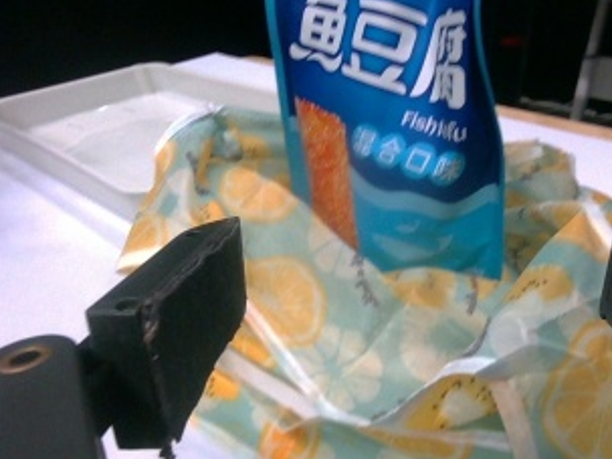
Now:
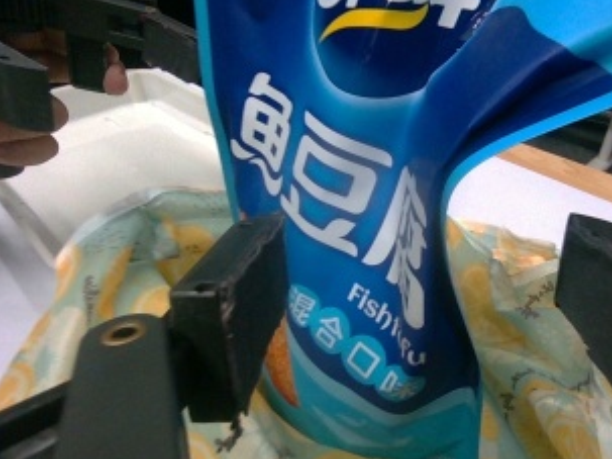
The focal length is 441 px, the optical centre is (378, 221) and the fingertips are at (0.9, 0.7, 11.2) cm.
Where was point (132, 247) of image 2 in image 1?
[210, 143]
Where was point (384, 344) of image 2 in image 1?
[434, 143]
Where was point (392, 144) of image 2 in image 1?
[427, 5]
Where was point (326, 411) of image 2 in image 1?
[384, 231]
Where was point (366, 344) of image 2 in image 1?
[420, 148]
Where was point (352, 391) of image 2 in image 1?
[408, 192]
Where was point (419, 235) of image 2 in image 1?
[457, 43]
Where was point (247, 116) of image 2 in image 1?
[305, 22]
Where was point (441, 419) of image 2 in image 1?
[473, 220]
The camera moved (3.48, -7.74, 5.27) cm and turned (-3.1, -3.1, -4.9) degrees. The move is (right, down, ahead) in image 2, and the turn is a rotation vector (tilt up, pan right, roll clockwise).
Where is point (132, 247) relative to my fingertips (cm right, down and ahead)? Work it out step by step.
Same point in image 1: (210, 143)
Lens distortion: small
Without the rotation = (210, 143) rotated by (3.1, 3.1, 4.9) degrees = (243, 107)
Parallax in y = 107 − 247 = -140 px
Pixels from centre = 107 − 221 = -114 px
Depth = (focal length × move down − pixels from centre × move ahead) / parallax = (441 × (-7.74) − (-114) × 5.27) / (-140) = (-3413.34 − (-600.78)) / (-140) = -2812.56 / (-140) = 20.1 cm
Right of the camera = (x − centre x) × depth / focal length = (132 − 378) × 20.1 / 441 = -11.2 cm
Down from the camera = (y − centre y) × depth / focal length = (247 − 221) × 20.1 / 441 = 1.2 cm
Offset = (right, down, depth) − fingertips = (-11.2, 1.2, 20.1) − (0.9, 0.7, 11.2) = (-12.1, 0.5, 8.9) cm
Would the fingertips close on that exact spot? no
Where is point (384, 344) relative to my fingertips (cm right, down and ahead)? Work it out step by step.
Same point in image 1: (434, 143)
Lens distortion: small
Without the rotation = (434, 143) rotated by (3.1, 3.1, 4.9) degrees = (467, 124)
Parallax in y = 124 − 344 = -220 px
Pixels from centre = 124 − 221 = -97 px
Depth = (focal length × move down − pixels from centre × move ahead) / parallax = (441 × (-7.74) − (-97) × 5.27) / (-220) = (-3413.34 − (-511.19)) / (-220) = -2902.15 / (-220) = 13.2 cm
Right of the camera = (x − centre x) × depth / focal length = (384 − 378) × 13.2 / 441 = 0.2 cm
Down from the camera = (y − centre y) × depth / focal length = (344 − 221) × 13.2 / 441 = 3.7 cm
Offset = (right, down, depth) − fingertips = (0.2, 3.7, 13.2) − (0.9, 0.7, 11.2) = (-0.7, 3.0, 2.0) cm
Would the fingertips close on that exact spot? no
